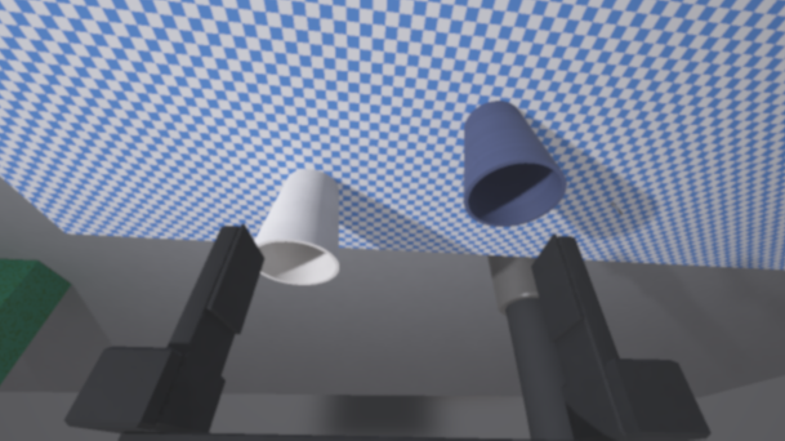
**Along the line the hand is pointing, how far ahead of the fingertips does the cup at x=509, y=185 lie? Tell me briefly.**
Estimated 11.0 centimeters.

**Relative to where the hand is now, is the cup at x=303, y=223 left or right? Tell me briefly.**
Looks like left.

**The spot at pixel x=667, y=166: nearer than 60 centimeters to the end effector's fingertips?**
Yes.

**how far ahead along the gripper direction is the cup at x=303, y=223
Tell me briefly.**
Around 8.2 centimeters to go.

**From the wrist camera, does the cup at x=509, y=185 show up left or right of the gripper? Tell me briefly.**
Right for the cup at x=509, y=185.

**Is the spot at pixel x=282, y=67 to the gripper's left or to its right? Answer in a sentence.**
That's left.

